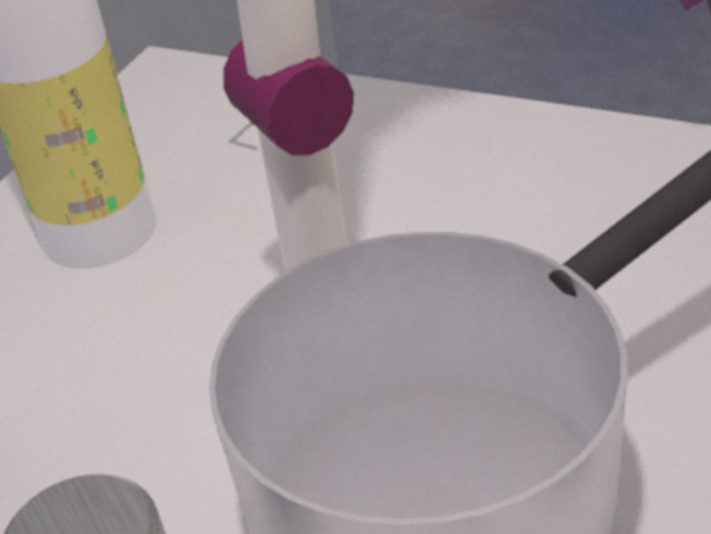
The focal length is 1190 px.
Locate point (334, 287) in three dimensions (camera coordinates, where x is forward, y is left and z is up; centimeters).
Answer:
(66.4, 1.2, -1.2)

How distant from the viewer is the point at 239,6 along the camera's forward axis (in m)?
0.621

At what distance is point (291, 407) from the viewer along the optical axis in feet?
2.243

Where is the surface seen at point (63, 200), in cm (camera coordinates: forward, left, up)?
(81.5, 20.2, 4.6)

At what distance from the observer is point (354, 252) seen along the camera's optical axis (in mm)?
655

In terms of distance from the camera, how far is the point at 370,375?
2.330 feet

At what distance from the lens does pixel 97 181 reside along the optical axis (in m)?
0.813

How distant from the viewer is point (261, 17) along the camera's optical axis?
613 millimetres

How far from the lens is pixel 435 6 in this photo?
266.1 cm

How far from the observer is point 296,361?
26.48 inches
